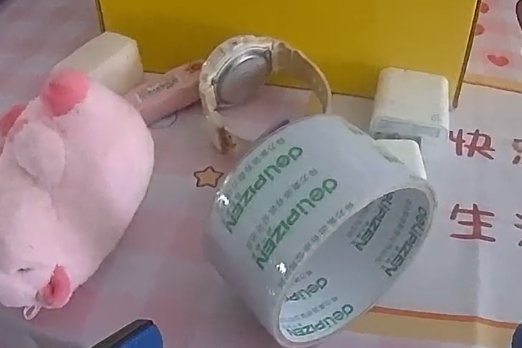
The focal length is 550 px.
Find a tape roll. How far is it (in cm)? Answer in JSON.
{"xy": [320, 220], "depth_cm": 17.1}
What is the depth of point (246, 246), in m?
0.181
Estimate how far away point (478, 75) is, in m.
0.372
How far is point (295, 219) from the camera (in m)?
0.173
